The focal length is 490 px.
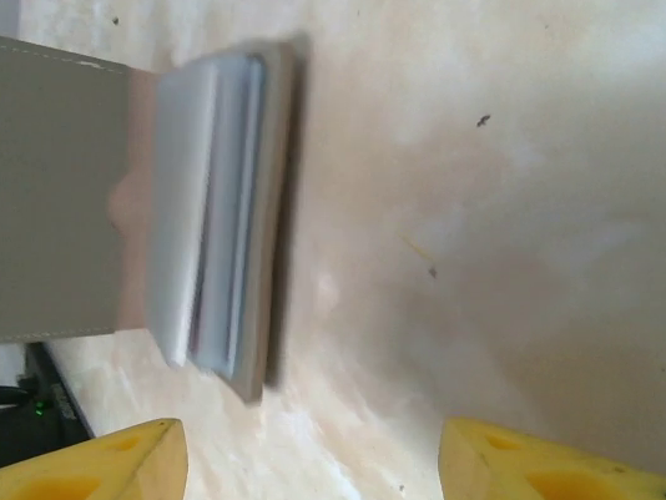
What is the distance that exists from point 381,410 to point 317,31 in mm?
100

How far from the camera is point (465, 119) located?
100mm

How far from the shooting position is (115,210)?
7.19 inches

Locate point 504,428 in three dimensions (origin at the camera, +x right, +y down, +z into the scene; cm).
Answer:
(3.0, 3.1, 8.6)

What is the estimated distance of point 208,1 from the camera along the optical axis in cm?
17.7

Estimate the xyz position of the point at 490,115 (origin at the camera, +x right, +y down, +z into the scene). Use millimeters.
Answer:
(30, -26, 96)

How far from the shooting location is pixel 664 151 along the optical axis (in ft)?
0.24

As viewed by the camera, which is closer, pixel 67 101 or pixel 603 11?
pixel 603 11

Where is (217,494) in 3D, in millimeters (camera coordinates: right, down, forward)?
(-42, 89, 174)

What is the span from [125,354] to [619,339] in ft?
0.74

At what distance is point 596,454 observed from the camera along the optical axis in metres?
0.08

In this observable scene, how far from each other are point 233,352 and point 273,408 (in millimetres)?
21

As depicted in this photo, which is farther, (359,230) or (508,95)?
(359,230)

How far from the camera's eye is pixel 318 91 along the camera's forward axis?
5.21 inches

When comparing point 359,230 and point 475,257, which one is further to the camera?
point 359,230

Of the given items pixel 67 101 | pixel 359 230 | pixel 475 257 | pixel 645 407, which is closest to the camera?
pixel 645 407

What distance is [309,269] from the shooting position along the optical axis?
135mm

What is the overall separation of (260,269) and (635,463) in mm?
94

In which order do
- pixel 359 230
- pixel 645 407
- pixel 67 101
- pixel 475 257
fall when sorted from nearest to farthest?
pixel 645 407
pixel 475 257
pixel 359 230
pixel 67 101

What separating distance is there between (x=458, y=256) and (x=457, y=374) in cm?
2.4

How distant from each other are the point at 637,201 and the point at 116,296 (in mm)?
175

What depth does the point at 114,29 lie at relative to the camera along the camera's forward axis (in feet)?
0.82

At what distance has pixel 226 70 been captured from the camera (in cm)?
13.7
